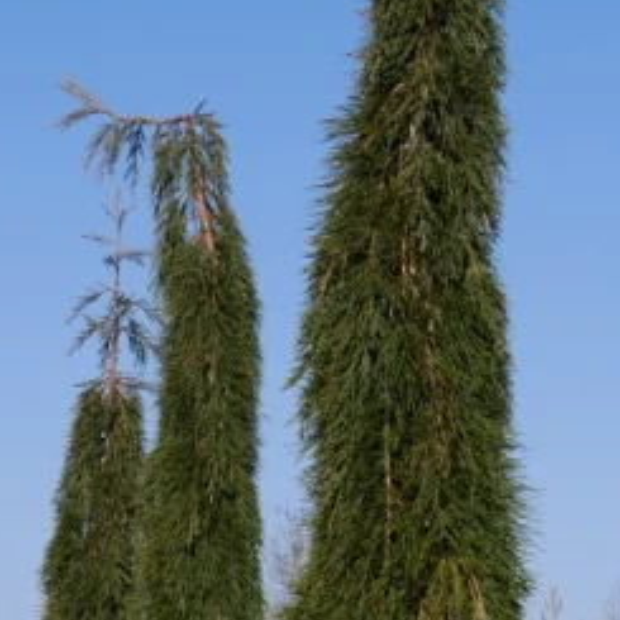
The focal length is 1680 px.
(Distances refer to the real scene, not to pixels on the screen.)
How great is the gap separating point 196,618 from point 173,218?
206 centimetres

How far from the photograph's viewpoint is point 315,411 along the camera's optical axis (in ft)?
19.9

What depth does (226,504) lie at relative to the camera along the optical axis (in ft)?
27.6

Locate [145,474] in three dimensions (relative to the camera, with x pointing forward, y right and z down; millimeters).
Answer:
(8745, -851, 853)

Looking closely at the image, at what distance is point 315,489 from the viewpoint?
5905mm

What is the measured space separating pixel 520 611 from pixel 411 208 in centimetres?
143

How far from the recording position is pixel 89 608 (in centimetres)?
1018

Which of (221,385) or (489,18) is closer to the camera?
(489,18)

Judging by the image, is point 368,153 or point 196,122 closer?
point 368,153

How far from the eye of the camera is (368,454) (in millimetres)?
5680

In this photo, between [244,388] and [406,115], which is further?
[244,388]

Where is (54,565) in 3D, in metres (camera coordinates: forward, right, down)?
(10.34, -1.57, 1.57)

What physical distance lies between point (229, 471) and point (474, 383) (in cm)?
298

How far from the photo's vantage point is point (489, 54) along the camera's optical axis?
5.99 meters

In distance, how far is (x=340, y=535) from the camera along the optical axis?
5.71 metres

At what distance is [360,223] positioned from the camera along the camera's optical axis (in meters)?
5.99

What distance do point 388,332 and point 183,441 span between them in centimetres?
296

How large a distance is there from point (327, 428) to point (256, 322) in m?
2.90

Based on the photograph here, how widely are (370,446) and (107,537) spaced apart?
4.92 meters

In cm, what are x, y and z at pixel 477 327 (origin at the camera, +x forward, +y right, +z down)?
(573, 57, 6)

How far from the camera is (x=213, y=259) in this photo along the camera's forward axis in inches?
342
